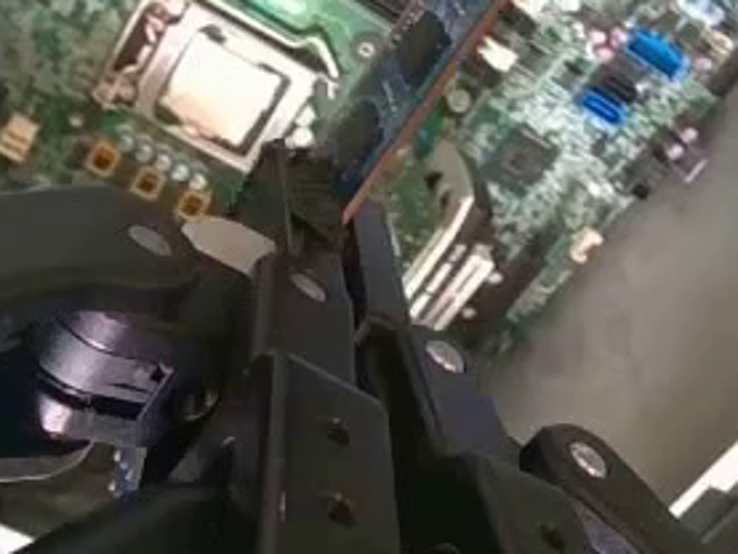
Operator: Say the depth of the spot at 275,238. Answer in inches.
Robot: Approximately 5.4 in
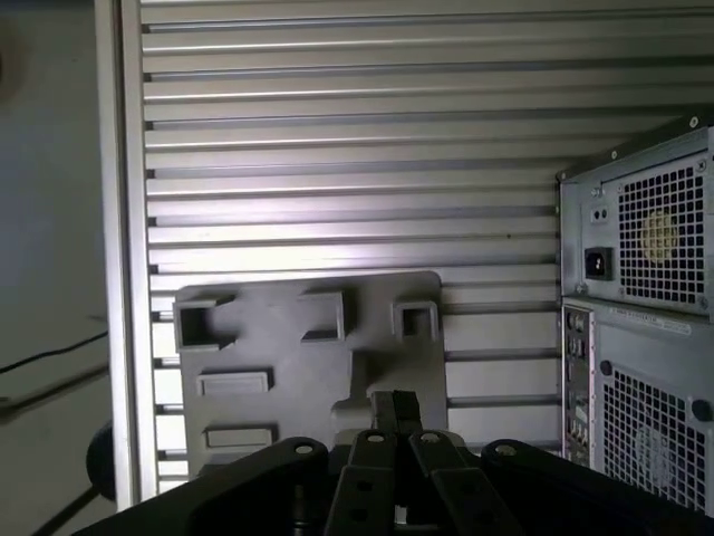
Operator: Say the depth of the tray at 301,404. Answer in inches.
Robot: Approximately 14.2 in
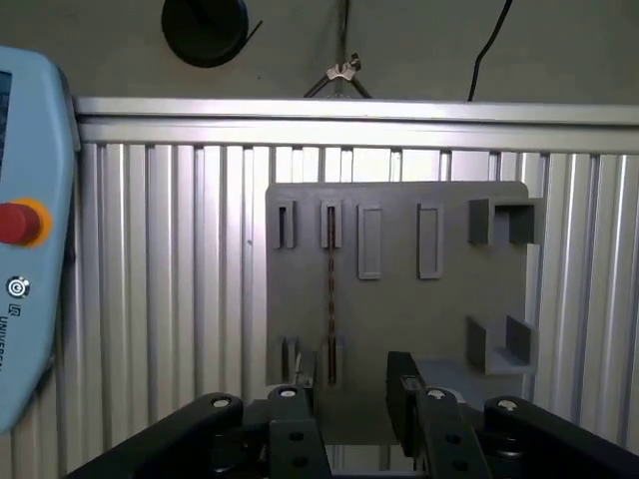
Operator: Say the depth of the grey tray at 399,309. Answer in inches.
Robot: Approximately 12.4 in
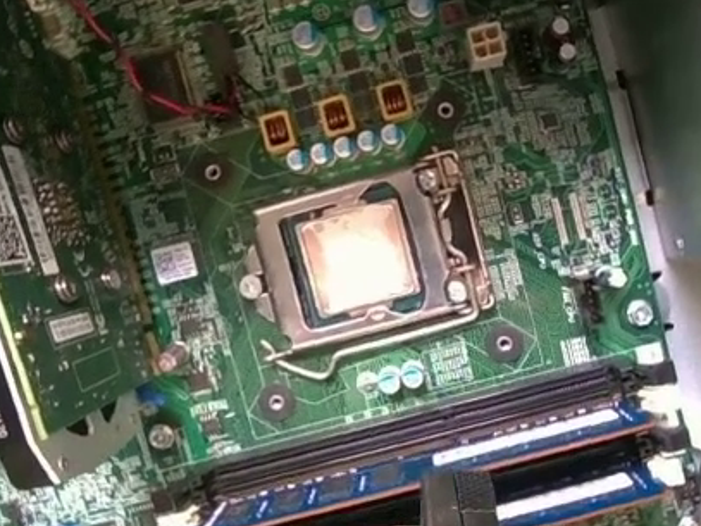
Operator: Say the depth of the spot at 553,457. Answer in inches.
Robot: Approximately 7.8 in
